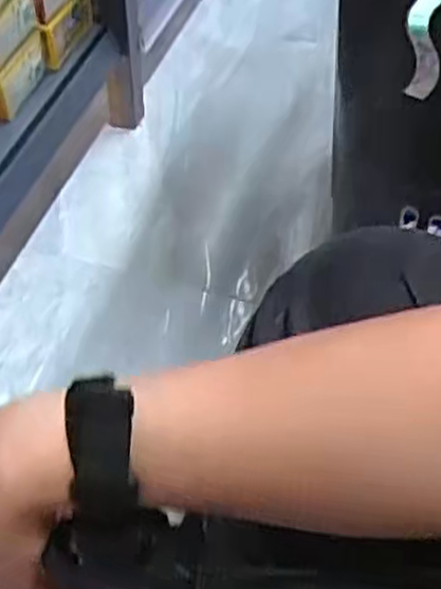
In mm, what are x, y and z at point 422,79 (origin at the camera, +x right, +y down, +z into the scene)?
(100, -105, 414)

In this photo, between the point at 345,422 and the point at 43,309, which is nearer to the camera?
the point at 345,422

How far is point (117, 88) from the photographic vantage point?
0.803m

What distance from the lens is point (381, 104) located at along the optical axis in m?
0.447

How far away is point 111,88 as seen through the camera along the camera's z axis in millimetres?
795

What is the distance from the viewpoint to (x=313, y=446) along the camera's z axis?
0.988 feet

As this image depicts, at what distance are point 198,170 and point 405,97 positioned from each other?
392mm

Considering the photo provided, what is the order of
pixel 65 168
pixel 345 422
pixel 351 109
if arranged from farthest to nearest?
pixel 65 168
pixel 351 109
pixel 345 422

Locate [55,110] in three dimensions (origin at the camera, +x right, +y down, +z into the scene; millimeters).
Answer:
(-151, -166, 724)

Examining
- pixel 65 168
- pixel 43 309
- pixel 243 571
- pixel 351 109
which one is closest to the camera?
pixel 243 571

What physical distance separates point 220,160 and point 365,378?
0.543 metres

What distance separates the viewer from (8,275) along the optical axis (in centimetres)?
69.9

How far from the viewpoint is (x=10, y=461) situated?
12.45 inches

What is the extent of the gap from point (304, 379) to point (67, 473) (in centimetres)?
10.2

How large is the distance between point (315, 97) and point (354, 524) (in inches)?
27.12

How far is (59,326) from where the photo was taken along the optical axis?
0.674 meters

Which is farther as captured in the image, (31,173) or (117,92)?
(117,92)

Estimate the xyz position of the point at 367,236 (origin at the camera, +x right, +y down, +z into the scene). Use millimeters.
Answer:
(72, -28, 403)

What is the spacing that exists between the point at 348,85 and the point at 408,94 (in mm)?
35

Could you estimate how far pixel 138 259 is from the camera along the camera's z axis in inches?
28.99

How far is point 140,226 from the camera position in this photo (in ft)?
2.523

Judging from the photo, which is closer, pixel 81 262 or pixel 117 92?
pixel 81 262

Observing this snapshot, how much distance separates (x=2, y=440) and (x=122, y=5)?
52.1 cm
